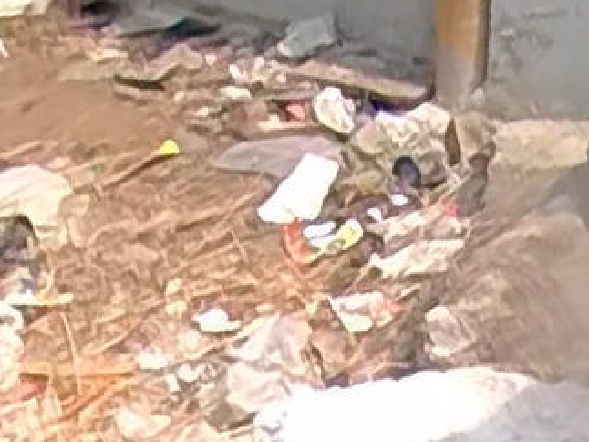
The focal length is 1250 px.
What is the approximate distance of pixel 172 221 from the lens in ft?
5.067

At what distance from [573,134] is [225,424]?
0.572 metres

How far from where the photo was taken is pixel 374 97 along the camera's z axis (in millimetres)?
1788

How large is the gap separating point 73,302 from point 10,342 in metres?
0.088

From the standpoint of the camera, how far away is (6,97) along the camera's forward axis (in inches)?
74.02

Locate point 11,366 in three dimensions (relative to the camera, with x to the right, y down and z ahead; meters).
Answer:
(-0.294, 0.151, 1.323)

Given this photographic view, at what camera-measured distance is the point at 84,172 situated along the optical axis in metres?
1.658

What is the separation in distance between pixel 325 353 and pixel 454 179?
1.224ft

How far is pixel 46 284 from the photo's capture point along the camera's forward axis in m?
1.423

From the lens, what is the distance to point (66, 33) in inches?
81.44

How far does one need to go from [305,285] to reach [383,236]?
13.0 centimetres

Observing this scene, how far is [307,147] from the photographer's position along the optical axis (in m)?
1.702

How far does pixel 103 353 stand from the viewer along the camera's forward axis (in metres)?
1.347

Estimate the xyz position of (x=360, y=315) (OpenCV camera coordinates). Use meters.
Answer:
(0.072, 0.102, 1.360)

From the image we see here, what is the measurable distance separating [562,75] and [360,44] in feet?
1.186

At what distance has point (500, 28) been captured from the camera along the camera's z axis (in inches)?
64.35

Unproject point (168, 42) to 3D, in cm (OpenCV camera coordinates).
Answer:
(-20.2, -28.7, 203.1)
